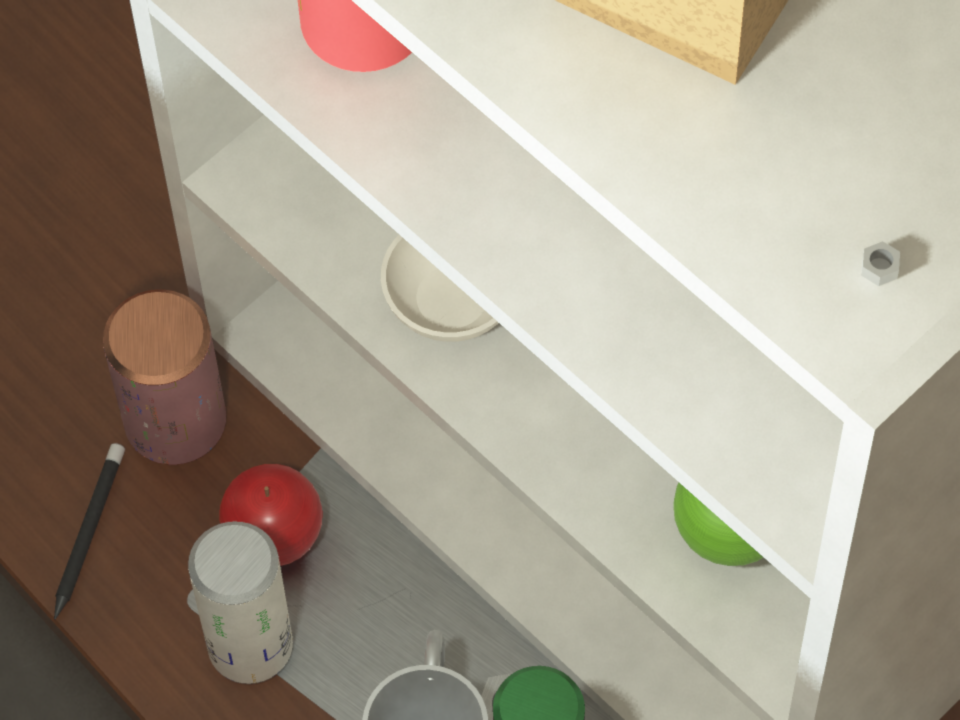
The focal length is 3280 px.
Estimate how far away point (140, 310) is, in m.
2.015
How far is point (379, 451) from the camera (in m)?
2.086
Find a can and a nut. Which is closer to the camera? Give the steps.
Can: at (241, 602), depth ~ 191.6 cm
Nut: at (882, 253), depth ~ 146.0 cm
Depths: 146.0 < 191.6
Closer to the camera: nut
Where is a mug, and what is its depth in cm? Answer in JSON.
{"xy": [426, 691], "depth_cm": 196.6}
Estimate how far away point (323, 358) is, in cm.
211.7
